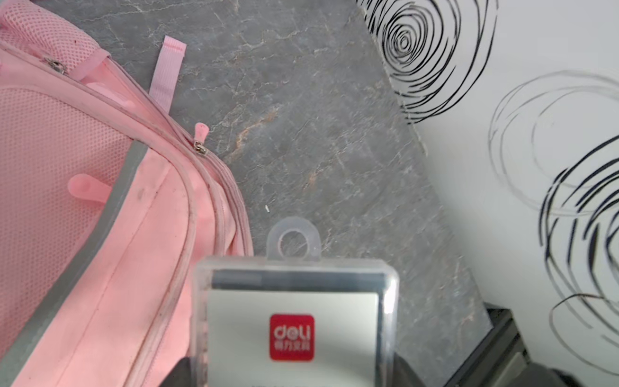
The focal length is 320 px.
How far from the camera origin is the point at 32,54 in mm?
246

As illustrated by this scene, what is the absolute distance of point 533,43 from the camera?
19.04 inches

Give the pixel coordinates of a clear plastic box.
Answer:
[293,319]

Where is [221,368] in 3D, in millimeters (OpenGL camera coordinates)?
(-23, -42, -81)

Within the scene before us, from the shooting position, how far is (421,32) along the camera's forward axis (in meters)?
0.601

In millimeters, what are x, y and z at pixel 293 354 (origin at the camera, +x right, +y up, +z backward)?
(-4, -39, -83)

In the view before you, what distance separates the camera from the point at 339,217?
0.457 meters

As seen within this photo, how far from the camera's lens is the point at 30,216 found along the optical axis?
0.531 ft

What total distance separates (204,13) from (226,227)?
0.311 metres

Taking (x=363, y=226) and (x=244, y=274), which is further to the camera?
(x=363, y=226)

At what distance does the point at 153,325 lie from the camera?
17.8 cm

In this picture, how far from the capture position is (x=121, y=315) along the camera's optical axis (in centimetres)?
17.0

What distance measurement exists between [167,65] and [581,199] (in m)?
0.598

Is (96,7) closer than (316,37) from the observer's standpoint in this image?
Yes

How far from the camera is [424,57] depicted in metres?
0.611

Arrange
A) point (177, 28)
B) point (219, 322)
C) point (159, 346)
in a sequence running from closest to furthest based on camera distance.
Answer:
point (219, 322), point (159, 346), point (177, 28)

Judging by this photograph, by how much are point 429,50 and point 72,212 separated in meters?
0.613

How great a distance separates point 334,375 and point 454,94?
59.9cm
